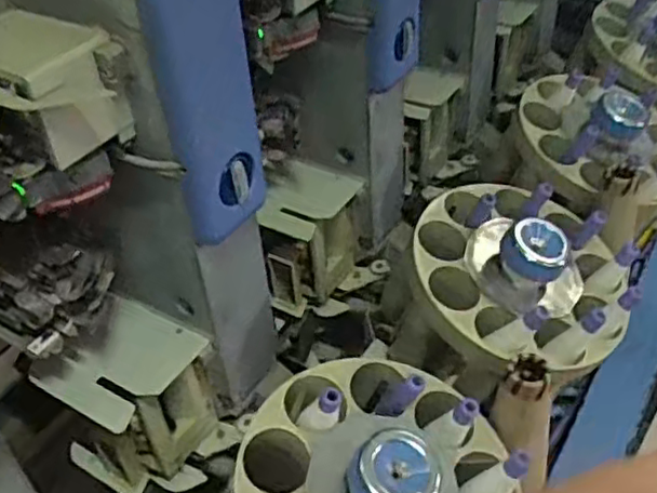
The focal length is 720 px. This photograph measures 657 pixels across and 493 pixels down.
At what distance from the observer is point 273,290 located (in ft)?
3.225

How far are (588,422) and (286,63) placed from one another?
37.64 inches

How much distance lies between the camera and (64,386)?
72.8 centimetres

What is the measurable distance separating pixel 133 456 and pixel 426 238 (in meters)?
0.409

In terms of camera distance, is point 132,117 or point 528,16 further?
point 528,16

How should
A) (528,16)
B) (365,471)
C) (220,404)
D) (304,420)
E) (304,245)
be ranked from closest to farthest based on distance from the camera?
(365,471), (304,420), (220,404), (304,245), (528,16)

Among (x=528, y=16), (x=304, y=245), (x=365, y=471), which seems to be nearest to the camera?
(x=365, y=471)

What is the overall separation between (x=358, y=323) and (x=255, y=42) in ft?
1.479

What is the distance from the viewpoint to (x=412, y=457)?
0.582 m

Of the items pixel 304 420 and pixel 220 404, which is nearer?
pixel 304 420

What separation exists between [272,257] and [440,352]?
25.4cm

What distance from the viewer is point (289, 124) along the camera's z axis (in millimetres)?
888

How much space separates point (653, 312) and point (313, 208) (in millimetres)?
791

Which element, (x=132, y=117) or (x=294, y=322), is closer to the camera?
(x=132, y=117)

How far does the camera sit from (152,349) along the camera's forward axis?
776 millimetres

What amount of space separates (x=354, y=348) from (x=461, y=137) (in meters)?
0.401

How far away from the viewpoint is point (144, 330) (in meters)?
0.785

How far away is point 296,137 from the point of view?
0.906 m

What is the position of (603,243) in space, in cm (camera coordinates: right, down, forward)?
(32.5, -0.3, 85.2)

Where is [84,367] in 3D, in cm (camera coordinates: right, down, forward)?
(-25.8, 12.7, 75.4)

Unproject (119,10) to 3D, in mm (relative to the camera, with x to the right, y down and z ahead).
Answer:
(-158, -179, 540)

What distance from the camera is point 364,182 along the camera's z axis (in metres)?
0.962

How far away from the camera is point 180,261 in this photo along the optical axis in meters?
0.704
